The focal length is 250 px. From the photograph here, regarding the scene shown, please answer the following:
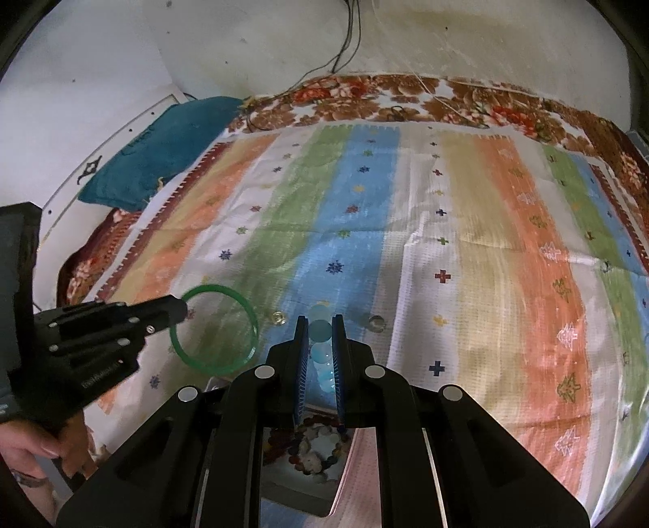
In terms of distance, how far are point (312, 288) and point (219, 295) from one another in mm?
138

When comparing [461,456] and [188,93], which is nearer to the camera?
[461,456]

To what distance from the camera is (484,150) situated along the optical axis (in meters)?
0.432

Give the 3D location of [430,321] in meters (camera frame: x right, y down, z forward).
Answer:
(0.118, 0.062, 0.254)

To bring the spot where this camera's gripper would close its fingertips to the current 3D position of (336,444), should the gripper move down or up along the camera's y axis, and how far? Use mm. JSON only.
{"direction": "down", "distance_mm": 136}

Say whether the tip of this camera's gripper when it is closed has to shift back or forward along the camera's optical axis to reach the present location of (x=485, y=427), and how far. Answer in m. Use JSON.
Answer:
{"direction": "back", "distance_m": 0.084}

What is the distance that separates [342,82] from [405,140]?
46.0cm

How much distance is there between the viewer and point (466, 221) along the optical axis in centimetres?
32.4

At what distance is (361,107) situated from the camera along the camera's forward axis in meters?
0.648

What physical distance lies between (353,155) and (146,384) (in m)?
0.560

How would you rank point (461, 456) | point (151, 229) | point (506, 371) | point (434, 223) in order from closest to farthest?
point (461, 456), point (506, 371), point (434, 223), point (151, 229)

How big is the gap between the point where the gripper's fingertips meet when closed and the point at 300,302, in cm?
18.5

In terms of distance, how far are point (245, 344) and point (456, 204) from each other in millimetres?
367

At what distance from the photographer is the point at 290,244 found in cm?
37.7

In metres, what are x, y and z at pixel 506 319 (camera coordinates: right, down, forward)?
(0.214, 0.063, 0.230)

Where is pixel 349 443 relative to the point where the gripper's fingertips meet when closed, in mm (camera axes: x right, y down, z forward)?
(24, 133, 65)

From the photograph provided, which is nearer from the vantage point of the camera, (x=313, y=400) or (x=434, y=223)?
(x=313, y=400)

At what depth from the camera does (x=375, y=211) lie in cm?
37.7

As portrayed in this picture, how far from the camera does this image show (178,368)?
0.891 ft

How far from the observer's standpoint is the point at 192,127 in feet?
2.265

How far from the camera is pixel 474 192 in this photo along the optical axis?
1.176ft

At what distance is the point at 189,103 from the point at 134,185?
487mm

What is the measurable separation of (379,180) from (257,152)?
365mm

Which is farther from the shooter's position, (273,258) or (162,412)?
(273,258)

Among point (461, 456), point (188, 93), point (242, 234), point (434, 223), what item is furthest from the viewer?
point (188, 93)

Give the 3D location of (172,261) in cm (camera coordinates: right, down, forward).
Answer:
(-28.4, -0.7, 41.0)

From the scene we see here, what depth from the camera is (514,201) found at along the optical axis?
0.332 m
